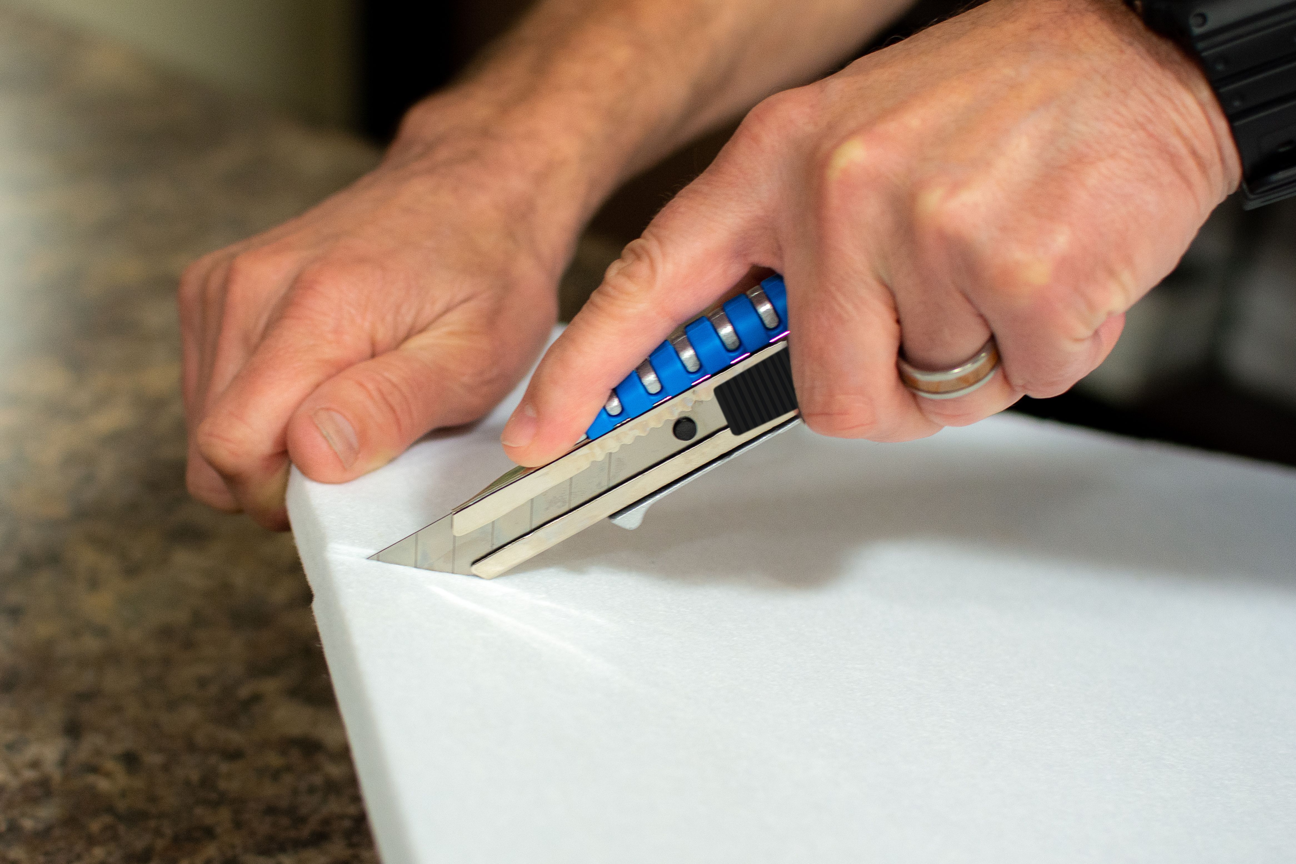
How far is the silver metal knife body located at <616, 464> away from the silver wedding ring located at <953, 376>?
A) 15 cm
B) 8 cm
B
Let me know the length of the silver wedding ring located at <953, 376>. Roughly is fine.
2 cm
Jaw opening for the silver metal knife body located at <616, 464>? Roughly is fine.
2 cm
Camera-to-silver metal knife body located at <616, 464> range?
A) 32 cm
B) 19 cm
C) 53 cm
D) 91 cm
A
